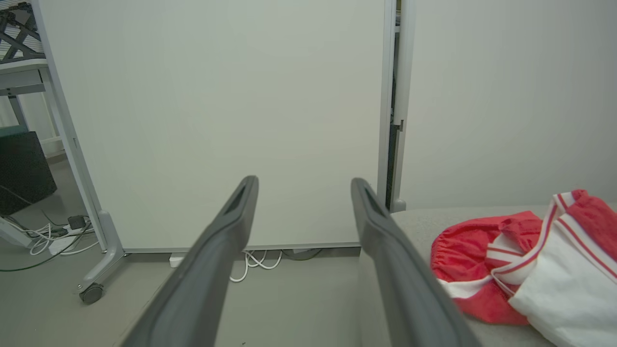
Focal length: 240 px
Comparing how far the clothing seen at (520, 260) and pixel (413, 88) are from the camera, the nearer is the clothing seen at (520, 260).
Comparing how far pixel (264, 319) and pixel (203, 182) are from the camera, the nearer is pixel (264, 319).
Comparing how far pixel (377, 16) and pixel (463, 202) are from the camera, the nearer is pixel (377, 16).
Measured from the camera, pixel (329, 317) is 66.5 cm away.
The real-world distance between the clothing seen at (520, 260) and pixel (413, 88) is approximately 54.2 cm.
The distance of pixel (203, 182) from pixel (329, 317) is about 57.0 cm.
Along the camera's viewing axis, pixel (80, 25) is 62.3 cm out.
The distance separating pixel (377, 16) and pixel (264, 319) is roughly 88.6 cm.
